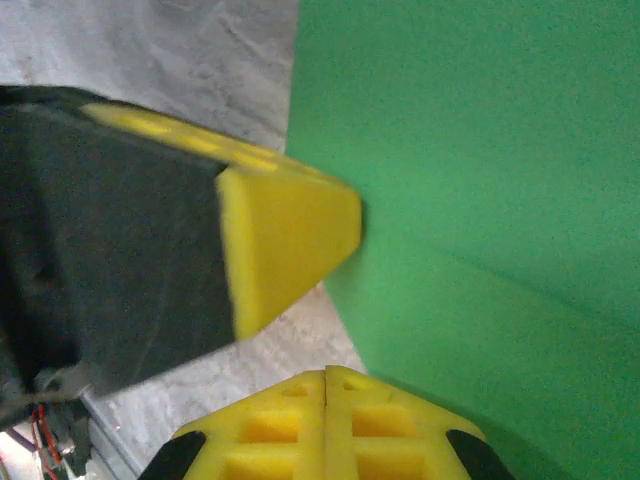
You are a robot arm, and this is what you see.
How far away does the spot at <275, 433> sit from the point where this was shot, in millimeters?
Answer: 72 millimeters
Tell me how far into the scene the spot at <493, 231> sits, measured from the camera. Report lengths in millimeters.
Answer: 81 millimeters
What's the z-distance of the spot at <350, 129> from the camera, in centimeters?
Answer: 9.9 centimeters
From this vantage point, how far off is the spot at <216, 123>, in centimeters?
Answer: 13.1 centimeters
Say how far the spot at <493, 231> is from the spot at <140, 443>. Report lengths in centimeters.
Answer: 24.4 centimeters
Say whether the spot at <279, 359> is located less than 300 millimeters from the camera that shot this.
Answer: yes
